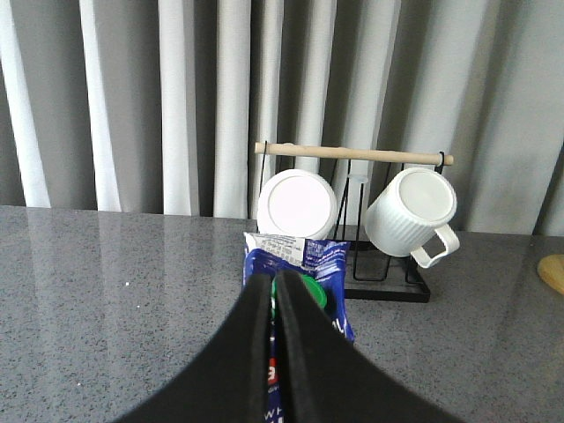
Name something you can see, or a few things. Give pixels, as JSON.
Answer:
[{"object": "milk", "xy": [322, 263]}]

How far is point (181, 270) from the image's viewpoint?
56.6 cm

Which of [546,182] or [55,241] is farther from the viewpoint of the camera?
[546,182]

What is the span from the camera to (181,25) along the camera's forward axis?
1.957ft

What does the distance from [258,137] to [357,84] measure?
0.541 feet

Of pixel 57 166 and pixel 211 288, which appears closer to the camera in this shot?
pixel 211 288

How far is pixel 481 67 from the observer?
0.65 m

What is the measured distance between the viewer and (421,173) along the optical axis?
488 millimetres

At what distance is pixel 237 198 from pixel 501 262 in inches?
16.50

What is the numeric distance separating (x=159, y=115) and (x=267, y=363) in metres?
0.66

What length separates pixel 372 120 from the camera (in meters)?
0.65

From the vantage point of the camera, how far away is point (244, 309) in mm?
90

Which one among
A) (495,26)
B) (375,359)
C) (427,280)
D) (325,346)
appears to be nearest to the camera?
(325,346)

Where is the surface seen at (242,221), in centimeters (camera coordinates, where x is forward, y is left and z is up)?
(70.6, 6.5, -4.8)

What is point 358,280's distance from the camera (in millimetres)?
565

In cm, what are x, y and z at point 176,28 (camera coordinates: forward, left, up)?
(59.8, 14.6, 22.5)

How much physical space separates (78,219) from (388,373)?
0.50 m

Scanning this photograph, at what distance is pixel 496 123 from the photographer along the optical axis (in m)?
0.69
